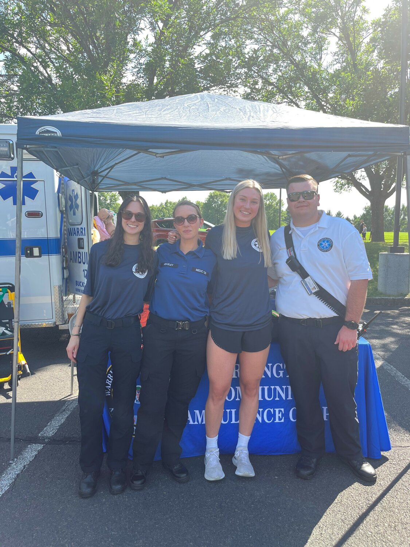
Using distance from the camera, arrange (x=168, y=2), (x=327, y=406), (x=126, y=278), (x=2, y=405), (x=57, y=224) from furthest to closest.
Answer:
(x=168, y=2)
(x=57, y=224)
(x=2, y=405)
(x=327, y=406)
(x=126, y=278)

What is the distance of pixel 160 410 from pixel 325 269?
4.76 ft

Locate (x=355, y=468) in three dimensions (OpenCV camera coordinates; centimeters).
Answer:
(104, 135, 282)

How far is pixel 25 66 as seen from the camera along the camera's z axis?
10625 millimetres

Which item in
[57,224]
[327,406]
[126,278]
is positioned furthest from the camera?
[57,224]

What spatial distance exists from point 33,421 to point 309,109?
14.3 m

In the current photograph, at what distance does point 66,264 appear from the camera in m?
5.65

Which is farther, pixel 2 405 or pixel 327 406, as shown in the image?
pixel 2 405

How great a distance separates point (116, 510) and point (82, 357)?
3.11ft

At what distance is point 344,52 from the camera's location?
16.1 meters

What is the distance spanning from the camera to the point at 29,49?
11.8 metres

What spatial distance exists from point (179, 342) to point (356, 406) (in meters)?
1.34

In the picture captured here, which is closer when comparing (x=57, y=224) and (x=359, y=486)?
(x=359, y=486)

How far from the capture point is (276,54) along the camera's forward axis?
13828 millimetres

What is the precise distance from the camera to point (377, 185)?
19172 mm

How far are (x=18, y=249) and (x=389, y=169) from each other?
60.6ft

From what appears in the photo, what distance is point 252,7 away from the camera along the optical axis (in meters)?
12.9

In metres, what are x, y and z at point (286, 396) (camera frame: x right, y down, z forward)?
(0.63, 0.94, 3.13)

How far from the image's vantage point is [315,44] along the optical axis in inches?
587

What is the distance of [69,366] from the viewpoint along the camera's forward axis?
5.21 metres

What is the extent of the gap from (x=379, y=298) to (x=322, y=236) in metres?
7.01

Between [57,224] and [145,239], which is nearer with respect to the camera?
[145,239]

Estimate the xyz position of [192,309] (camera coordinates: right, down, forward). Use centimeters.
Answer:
(-8, 23, 263)
